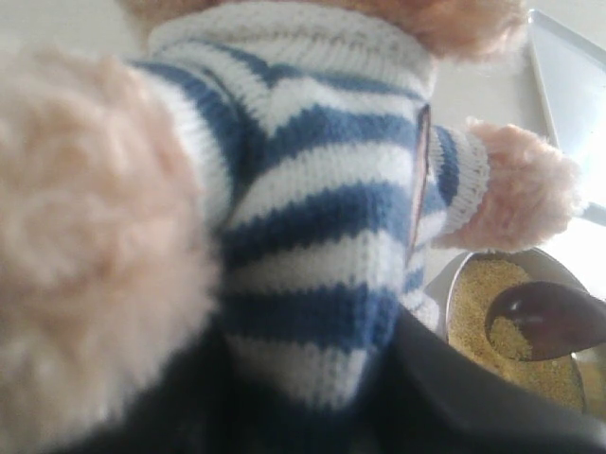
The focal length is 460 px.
Prompt: How far from the spot at pixel (555, 74) is the spot at pixel (480, 312), in mm? No need to be exact.
Response: The spot at pixel (480, 312) and the spot at pixel (555, 74) sit about 382 mm from each other.

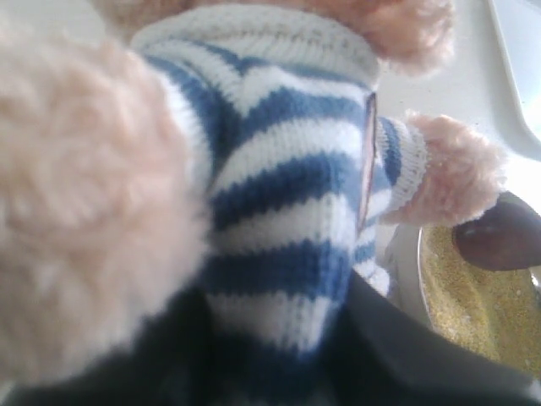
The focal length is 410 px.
Prompt: How far from the spot at pixel (497, 103) is the spot at pixel (311, 192), in mm? No need to be exact.
Response: The spot at pixel (311, 192) and the spot at pixel (497, 103) sit about 431 mm from each other.

